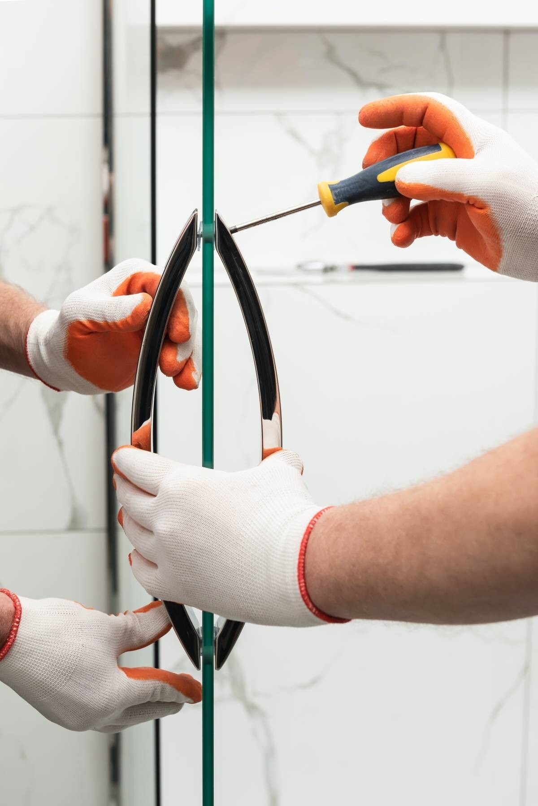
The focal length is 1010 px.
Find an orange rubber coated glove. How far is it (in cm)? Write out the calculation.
Pixel: (113, 334)
Edges: (26, 351), (197, 318)
Apparent span = sqrt((197 - 26)**2 + (351 - 318)**2) = 174 px
True span ~ 12.8 cm
Depth = focal length * true span / apparent span = 1010 * 12.8 / 174 = 74.3 cm
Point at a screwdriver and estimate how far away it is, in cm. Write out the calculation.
Pixel: (361, 184)
Edges: (232, 233), (451, 149)
Apparent span = sqrt((451 - 232)**2 + (233 - 149)**2) = 235 px
True span ~ 15.7 cm
Depth = focal length * true span / apparent span = 1010 * 15.7 / 235 = 67.5 cm
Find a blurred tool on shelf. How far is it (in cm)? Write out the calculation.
Pixel: (374, 267)
Edges: (297, 267), (463, 267)
Apparent span = 463 - 297 = 166 px
True span ~ 15.8 cm
Depth = focal length * true span / apparent span = 1010 * 15.8 / 166 = 96.1 cm
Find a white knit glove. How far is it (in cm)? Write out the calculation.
Pixel: (220, 536)
Edges: (115, 483), (340, 620)
Apparent span = sqrt((340 - 115)**2 + (620 - 483)**2) = 263 px
True span ~ 16.0 cm
Depth = focal length * true span / apparent span = 1010 * 16.0 / 263 = 61.4 cm
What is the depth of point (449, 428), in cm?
99.5
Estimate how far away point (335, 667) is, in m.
1.018
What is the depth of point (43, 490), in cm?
90.9
